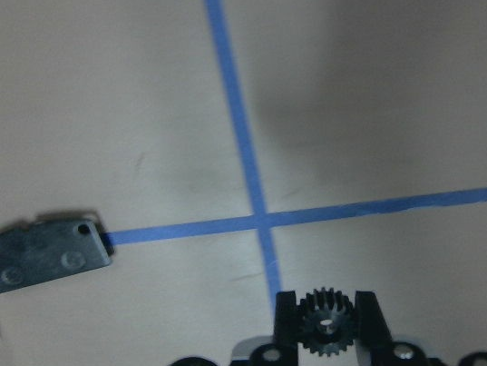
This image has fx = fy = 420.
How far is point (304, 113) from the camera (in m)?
0.264
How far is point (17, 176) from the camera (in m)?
0.273
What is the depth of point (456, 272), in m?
0.298
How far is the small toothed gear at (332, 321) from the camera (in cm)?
13.5
